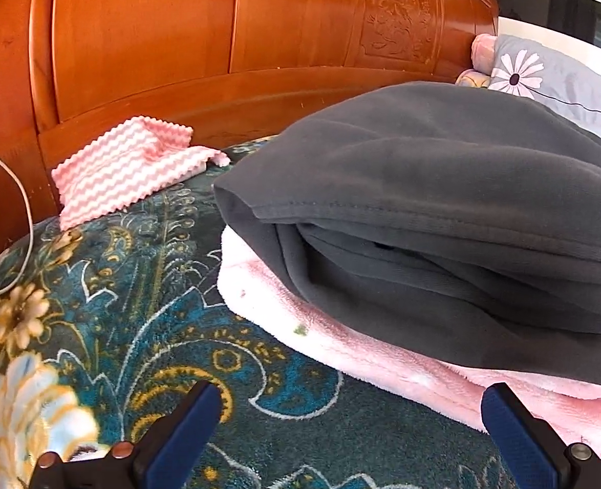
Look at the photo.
pink zigzag cloth position in the image - (123, 171)
distance camera to the spot at (562, 344) - 0.087m.
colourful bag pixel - Not in the image.
the teal floral blanket located at (190, 340) distance to camera - 0.176m.
the spot at (185, 235) distance to camera - 0.267m.
folded pink fleece garment position in the image - (394, 366)
